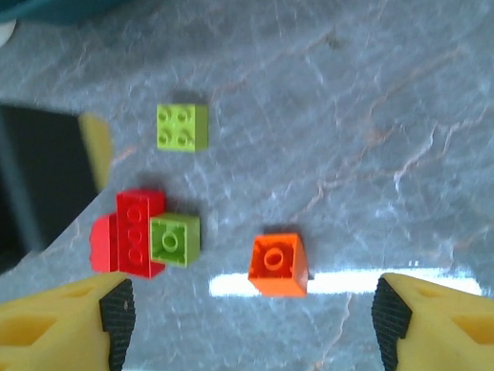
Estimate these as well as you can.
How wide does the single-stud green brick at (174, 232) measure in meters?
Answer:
0.037 m
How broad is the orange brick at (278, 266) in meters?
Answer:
0.038 m
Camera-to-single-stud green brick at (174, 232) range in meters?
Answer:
0.270 m
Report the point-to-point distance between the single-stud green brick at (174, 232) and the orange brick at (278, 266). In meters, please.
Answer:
0.080 m
